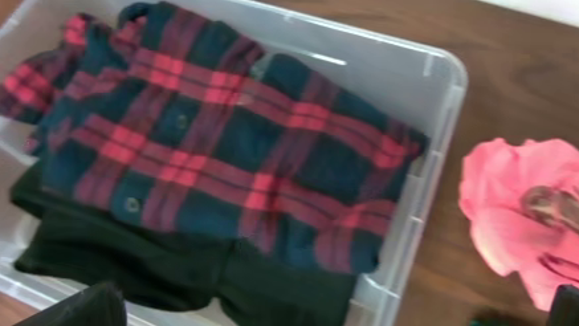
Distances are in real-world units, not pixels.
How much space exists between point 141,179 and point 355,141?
6.79 inches

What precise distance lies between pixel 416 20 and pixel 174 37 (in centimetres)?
28.8

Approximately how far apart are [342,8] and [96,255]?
15.02 inches

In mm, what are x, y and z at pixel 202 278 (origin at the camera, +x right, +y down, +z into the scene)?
(-69, 94, 357)

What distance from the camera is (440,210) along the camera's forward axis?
1.343 ft

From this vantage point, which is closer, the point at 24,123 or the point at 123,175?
the point at 123,175

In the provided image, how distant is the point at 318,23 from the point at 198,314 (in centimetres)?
27.6

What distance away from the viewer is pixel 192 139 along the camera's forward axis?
359mm

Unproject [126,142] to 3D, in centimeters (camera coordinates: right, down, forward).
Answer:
(-13.2, -1.7, 36.6)

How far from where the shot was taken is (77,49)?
408 mm

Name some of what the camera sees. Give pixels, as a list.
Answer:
- container [395,232]

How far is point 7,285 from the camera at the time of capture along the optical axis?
12.47 inches

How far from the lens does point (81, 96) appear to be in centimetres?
39.2

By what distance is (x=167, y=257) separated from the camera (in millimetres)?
361

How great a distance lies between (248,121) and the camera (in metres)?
0.352

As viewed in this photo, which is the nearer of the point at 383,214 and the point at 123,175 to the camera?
the point at 383,214

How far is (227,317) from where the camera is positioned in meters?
0.393

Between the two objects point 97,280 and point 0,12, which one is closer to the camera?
point 97,280
